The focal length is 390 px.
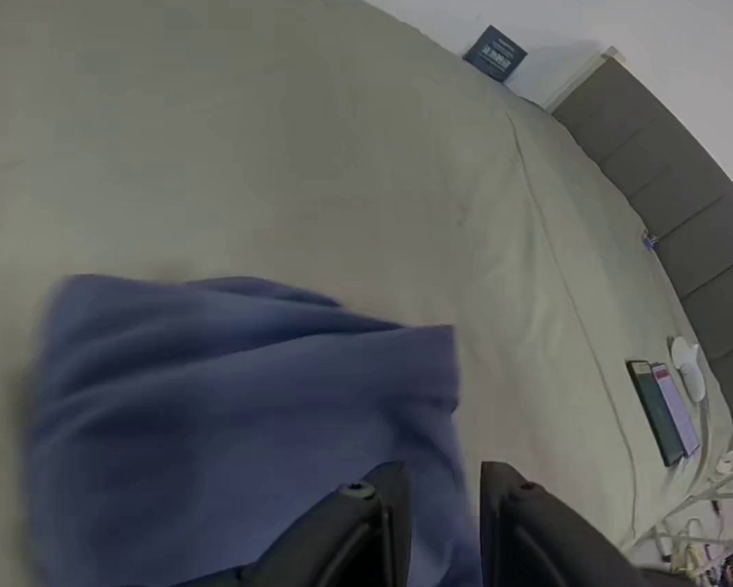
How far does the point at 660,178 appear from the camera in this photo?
0.772 meters

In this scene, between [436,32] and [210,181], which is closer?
[210,181]

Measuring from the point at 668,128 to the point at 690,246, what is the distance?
34.6 centimetres

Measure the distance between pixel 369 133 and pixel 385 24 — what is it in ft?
1.763

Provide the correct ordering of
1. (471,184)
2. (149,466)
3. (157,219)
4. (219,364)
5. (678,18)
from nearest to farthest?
(149,466)
(219,364)
(157,219)
(471,184)
(678,18)

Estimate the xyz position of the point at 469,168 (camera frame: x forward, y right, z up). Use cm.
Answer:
(50.0, 13.5, 17.1)

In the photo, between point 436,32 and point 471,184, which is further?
point 436,32

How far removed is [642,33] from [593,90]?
34.9cm

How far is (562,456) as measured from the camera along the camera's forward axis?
11.61 inches

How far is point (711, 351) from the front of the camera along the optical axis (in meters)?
0.608

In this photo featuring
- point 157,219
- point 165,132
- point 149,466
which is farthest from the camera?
point 165,132

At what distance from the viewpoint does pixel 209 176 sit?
10.41 inches

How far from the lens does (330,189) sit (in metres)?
0.326

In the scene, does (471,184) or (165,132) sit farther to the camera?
(471,184)

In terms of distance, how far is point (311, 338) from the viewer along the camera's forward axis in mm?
222

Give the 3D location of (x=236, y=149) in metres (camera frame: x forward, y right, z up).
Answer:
(0.292, -0.107, 0.112)

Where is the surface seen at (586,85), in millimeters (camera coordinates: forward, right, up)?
(1014, 678, 688)

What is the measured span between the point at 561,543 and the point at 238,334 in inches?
7.22

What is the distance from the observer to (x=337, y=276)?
0.918 ft

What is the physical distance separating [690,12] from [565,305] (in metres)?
1.379

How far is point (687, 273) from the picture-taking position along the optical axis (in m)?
0.684

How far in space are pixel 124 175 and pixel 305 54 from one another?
12.73 inches

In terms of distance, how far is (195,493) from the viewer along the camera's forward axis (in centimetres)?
15.7
